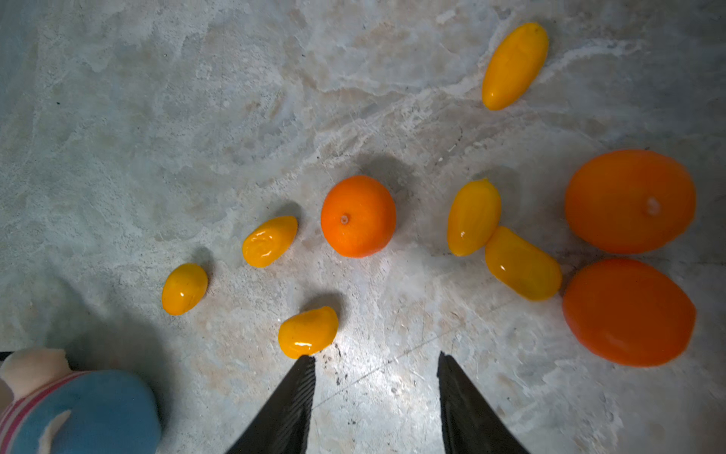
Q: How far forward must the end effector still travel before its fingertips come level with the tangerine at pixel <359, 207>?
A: I'd say 5.8 centimeters.
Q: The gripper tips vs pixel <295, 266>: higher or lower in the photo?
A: The gripper tips are lower in the photo.
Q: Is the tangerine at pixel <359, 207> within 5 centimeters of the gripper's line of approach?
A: Yes
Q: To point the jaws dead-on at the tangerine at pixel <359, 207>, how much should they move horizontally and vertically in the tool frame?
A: Shift 0.6 centimeters to the left and 3.7 centimeters up.
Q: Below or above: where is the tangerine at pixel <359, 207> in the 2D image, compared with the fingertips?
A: In the 2D image, the tangerine at pixel <359, 207> is above the fingertips.
